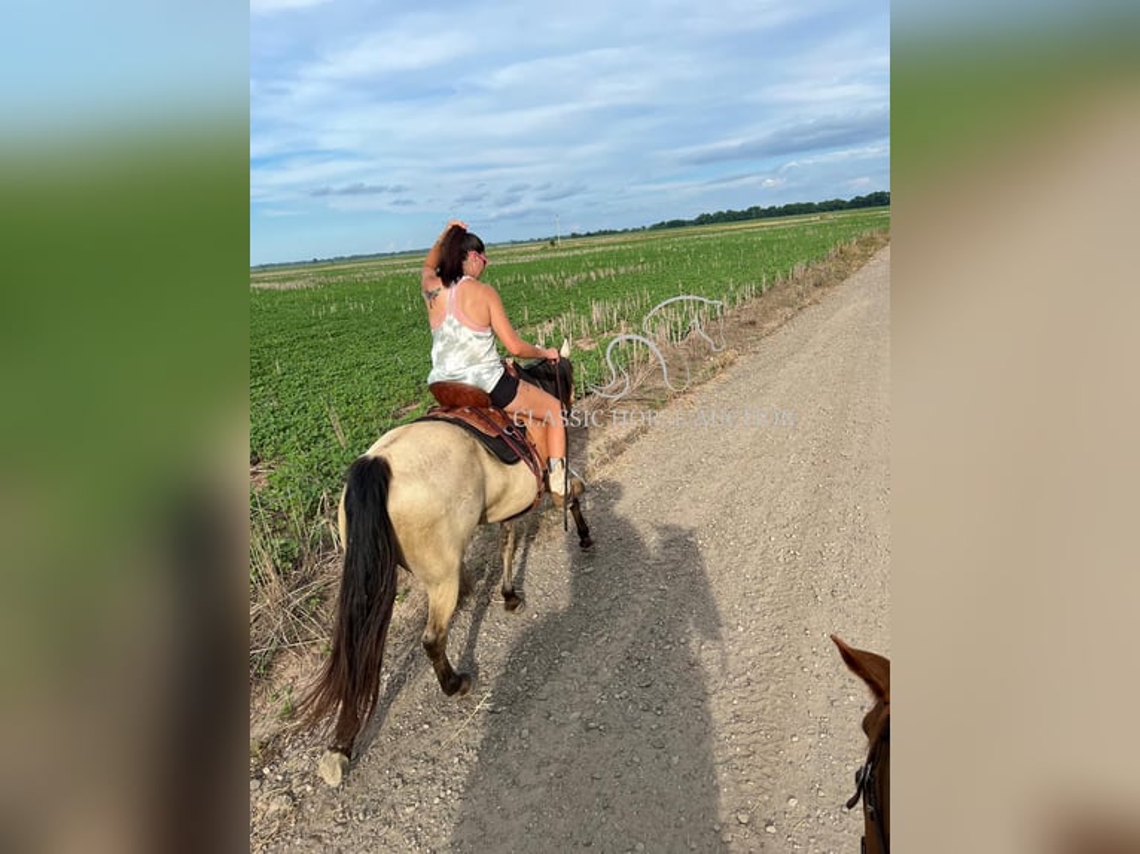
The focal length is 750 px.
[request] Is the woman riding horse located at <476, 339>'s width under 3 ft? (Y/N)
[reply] Y
